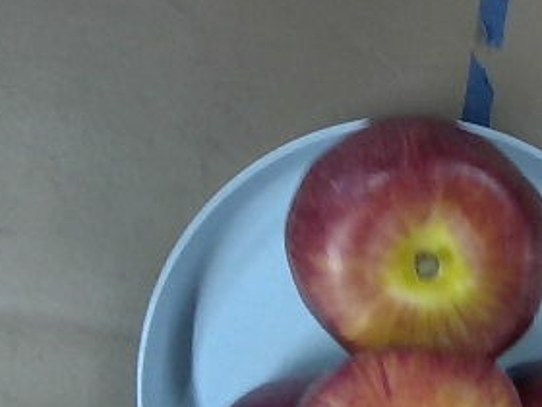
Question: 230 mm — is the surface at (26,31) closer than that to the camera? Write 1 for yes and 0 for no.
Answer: 0

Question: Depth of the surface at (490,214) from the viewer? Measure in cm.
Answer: 24 cm

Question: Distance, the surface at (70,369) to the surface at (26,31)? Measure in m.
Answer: 0.12 m

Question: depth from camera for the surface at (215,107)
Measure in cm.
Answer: 32 cm

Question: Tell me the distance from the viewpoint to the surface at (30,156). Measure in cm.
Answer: 33 cm

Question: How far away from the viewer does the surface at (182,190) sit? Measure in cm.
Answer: 32 cm

